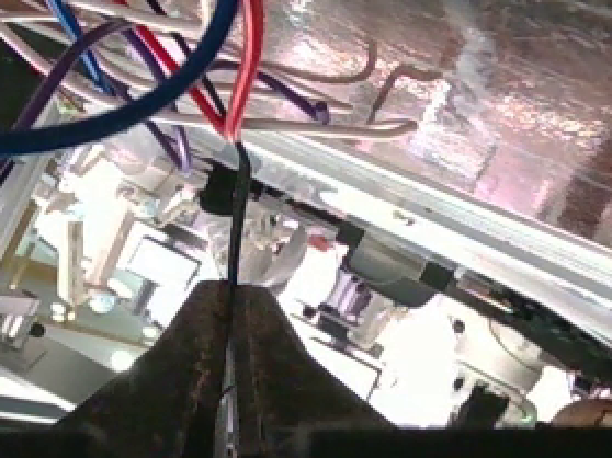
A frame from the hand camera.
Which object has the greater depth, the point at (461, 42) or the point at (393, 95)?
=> The point at (393, 95) is further away.
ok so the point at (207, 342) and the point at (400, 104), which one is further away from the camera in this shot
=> It would be the point at (400, 104).
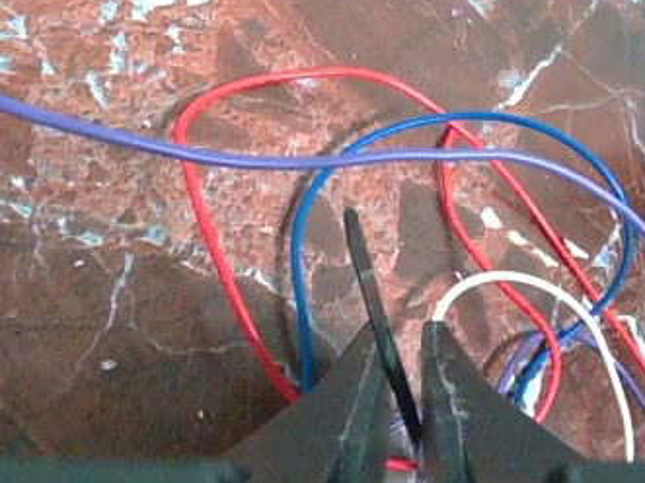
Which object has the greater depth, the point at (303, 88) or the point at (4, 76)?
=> The point at (303, 88) is further away.
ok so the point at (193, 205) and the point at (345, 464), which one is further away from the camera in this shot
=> It would be the point at (193, 205).
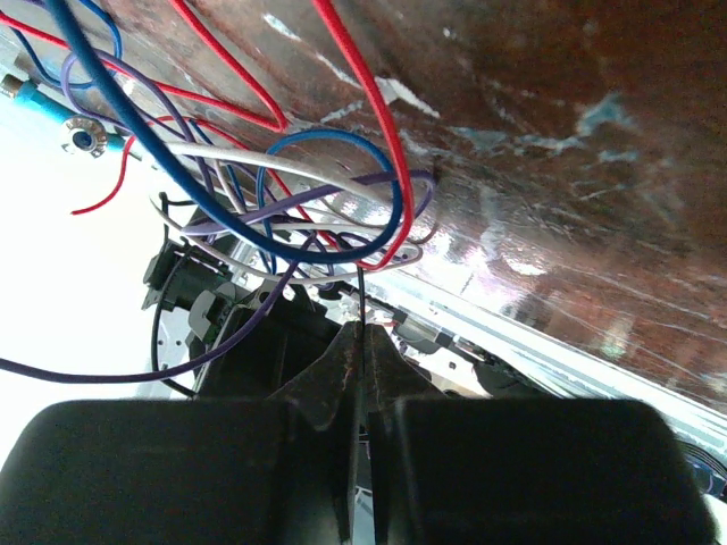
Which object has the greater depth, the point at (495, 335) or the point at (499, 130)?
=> The point at (495, 335) is further away.
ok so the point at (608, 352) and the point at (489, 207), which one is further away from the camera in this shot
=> It would be the point at (608, 352).
